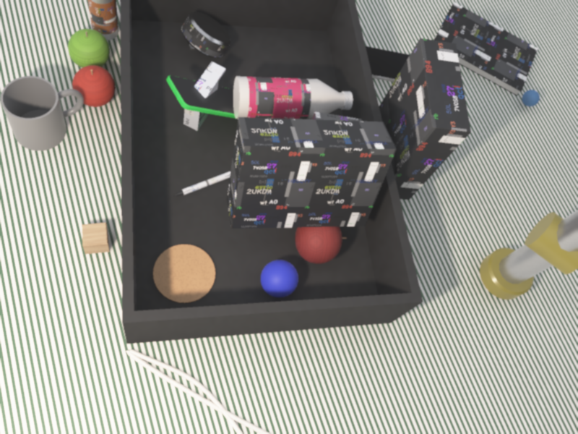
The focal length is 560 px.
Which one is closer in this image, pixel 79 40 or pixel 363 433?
pixel 363 433

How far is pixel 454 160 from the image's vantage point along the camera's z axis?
1044 mm

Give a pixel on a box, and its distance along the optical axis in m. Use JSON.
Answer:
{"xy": [306, 172], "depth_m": 0.746}

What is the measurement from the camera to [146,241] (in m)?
0.849

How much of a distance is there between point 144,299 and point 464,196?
1.927 ft

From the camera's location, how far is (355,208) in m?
0.819

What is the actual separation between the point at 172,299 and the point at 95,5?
0.499 metres

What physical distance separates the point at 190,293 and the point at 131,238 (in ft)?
0.474

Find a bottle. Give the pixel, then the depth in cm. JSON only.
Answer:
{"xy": [286, 98], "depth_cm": 87.9}

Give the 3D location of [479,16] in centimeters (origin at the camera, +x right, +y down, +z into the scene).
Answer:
(40.9, -43.1, 120.1)

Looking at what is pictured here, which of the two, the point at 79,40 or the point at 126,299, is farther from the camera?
the point at 79,40

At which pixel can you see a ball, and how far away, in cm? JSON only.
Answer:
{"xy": [530, 98], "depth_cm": 111.5}

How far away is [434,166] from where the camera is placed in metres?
0.879

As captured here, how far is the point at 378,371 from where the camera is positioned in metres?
0.845

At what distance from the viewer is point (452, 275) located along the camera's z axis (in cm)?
94.1

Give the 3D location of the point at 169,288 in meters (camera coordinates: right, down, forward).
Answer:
(-0.176, 0.105, 0.823)

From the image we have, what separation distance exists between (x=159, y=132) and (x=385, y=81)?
45.0 centimetres

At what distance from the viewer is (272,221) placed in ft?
2.642

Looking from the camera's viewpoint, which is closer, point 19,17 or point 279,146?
point 279,146

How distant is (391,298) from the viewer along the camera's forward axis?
0.767m
